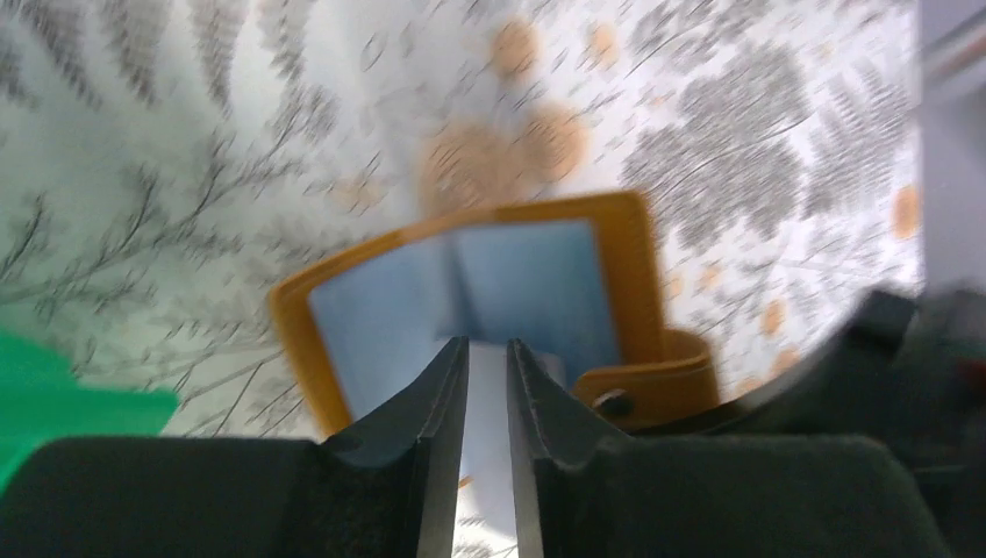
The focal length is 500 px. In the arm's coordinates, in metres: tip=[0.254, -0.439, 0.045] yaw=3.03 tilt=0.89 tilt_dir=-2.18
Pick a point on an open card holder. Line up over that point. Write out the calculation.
Open card holder: at (384, 301)
Where the gripper would land: (449, 330)
Error right in the picture ≈ -0.022 m
Error up in the picture ≈ 0.012 m
Picture right, in the arm's axes = (cos(yaw), sin(yaw)) = (cos(3.03), sin(3.03)) = (-0.994, 0.111)
Picture up, in the arm's axes = (-sin(yaw), cos(yaw)) = (-0.111, -0.994)
Move = error right · picture right + error up · picture up = -0.022 · (-0.994, 0.111) + 0.012 · (-0.111, -0.994) = (0.021, -0.014) m
Target = tip + move = (0.254, -0.439) + (0.021, -0.014) = (0.275, -0.453) m
Length of the move = √(0.021² + (-0.014)²) = 0.025 m
Lined up before moving (within 0.02 m)? 0.025 ≥ 0.02, so no
